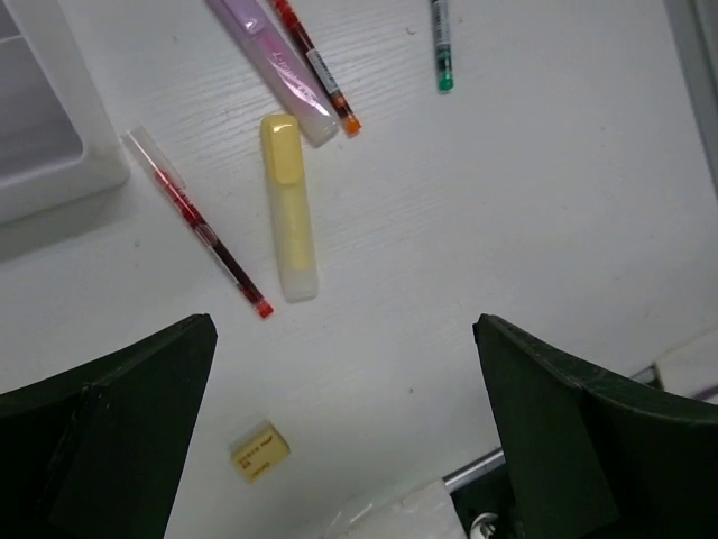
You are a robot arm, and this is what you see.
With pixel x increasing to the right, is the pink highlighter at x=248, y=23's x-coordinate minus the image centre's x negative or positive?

negative

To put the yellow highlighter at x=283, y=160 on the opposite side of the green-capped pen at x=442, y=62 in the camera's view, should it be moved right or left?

right

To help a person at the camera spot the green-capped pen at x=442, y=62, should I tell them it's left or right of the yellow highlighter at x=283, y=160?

right

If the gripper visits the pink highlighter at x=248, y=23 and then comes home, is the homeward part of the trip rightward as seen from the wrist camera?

yes

